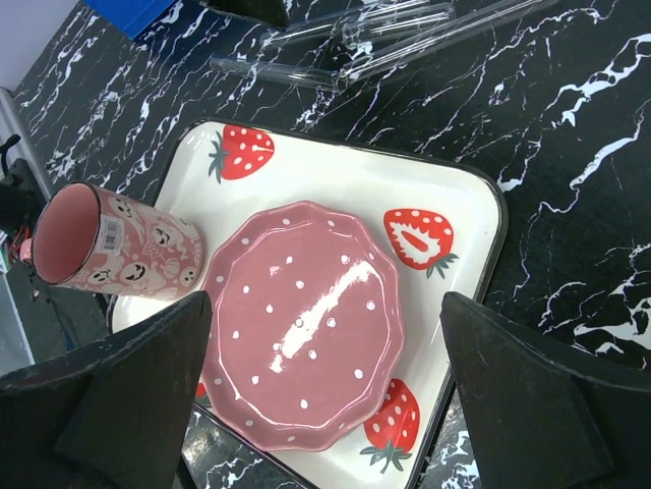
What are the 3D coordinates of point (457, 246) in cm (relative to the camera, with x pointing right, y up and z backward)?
(9.5, 0.2, -29.5)

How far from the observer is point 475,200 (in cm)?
28.9

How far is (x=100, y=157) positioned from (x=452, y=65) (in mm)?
451

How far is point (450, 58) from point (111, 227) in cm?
30.9

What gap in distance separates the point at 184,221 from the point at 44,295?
0.260 m

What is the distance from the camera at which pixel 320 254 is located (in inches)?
13.12

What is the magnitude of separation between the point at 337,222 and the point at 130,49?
0.443 meters

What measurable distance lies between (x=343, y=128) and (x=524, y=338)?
0.304 meters

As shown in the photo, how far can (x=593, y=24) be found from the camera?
0.292 meters

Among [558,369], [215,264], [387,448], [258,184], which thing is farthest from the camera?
[258,184]

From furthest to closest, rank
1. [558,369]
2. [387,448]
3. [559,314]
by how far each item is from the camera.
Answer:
[387,448], [559,314], [558,369]

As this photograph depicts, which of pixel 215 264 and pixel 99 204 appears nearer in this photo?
pixel 99 204

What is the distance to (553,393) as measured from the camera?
0.242ft

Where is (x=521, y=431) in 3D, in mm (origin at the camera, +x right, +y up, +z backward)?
(42, -40, -87)

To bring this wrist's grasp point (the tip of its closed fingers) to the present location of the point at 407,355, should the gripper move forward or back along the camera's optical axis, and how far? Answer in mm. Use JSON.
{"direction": "forward", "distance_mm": 144}

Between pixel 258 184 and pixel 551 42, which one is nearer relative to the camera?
pixel 551 42

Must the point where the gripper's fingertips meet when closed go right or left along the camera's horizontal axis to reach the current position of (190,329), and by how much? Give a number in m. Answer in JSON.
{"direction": "left", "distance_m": 0.043}

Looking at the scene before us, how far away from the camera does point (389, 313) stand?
0.294 m

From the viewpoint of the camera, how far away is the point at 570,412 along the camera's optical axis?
0.069 m

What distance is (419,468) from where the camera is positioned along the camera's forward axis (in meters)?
0.266

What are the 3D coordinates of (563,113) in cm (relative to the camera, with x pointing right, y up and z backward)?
(17.1, 9.9, -28.8)

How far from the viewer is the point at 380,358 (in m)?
0.290

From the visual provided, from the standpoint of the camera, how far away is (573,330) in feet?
0.842

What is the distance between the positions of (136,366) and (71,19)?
0.777 m

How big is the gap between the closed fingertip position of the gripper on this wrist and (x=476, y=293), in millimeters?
160

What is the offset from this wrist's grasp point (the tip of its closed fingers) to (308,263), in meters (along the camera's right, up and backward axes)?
(-0.016, 0.007, -0.187)
